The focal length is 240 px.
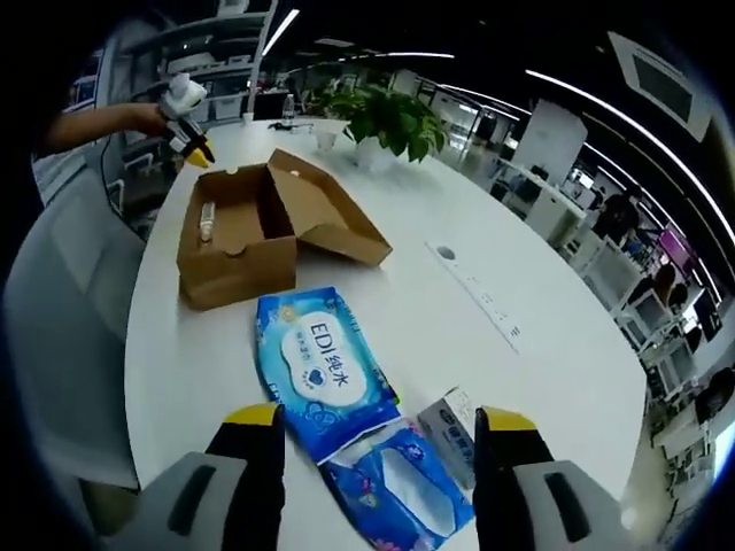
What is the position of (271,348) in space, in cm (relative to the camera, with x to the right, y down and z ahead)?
(-11.1, 5.5, 23.1)

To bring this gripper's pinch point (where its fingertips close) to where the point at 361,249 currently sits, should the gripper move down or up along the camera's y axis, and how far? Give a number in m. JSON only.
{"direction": "up", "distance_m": 0.120}

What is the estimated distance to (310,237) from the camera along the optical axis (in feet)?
0.91

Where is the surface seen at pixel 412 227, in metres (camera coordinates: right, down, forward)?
(0.077, -0.152, 0.532)

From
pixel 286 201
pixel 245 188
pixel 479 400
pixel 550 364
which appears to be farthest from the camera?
pixel 245 188

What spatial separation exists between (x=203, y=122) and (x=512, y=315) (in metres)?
2.62

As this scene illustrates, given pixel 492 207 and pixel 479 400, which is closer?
pixel 479 400

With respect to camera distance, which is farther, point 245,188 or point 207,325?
point 245,188

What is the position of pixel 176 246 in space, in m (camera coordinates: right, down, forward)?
(-0.370, -0.090, 0.324)

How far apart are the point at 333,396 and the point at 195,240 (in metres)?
0.33

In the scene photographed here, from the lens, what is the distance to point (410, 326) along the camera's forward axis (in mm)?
341

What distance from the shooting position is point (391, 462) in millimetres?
163

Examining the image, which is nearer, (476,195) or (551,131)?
(476,195)

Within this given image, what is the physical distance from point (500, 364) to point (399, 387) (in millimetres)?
172

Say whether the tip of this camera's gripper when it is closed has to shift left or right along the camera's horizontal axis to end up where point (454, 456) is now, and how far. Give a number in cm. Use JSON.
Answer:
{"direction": "right", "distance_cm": 6.8}

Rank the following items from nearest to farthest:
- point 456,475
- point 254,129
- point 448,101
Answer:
1. point 456,475
2. point 254,129
3. point 448,101

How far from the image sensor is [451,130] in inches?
194.58

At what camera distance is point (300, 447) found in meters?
0.20

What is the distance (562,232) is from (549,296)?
2.89m

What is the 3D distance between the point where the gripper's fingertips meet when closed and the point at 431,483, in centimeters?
10.8

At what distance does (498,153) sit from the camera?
450.8 cm

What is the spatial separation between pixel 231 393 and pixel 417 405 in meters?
0.21

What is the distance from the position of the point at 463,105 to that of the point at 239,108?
551.1 cm

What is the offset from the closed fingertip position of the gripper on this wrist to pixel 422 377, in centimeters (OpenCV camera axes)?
(4.3, 4.8, 16.2)

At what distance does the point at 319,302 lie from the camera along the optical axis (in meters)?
0.28

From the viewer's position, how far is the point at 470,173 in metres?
4.00

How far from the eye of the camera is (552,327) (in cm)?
42.7
